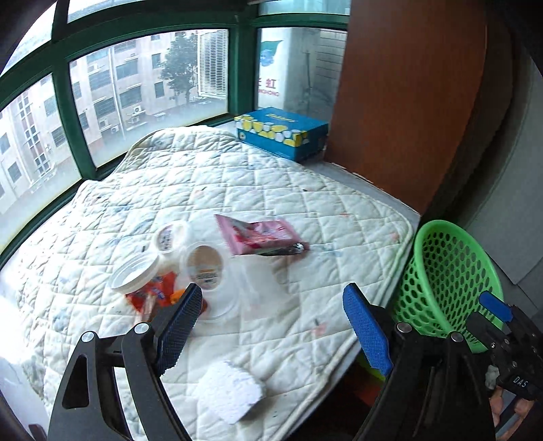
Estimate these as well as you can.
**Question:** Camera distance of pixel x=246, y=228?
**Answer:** about 29.9 cm

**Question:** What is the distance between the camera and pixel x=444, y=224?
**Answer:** about 31.1 cm

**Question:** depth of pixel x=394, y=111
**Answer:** about 32.5 cm

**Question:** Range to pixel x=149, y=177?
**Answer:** about 45.2 cm

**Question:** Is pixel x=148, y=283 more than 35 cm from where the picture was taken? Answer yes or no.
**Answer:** no

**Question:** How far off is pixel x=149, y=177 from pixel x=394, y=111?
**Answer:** about 59.0 cm

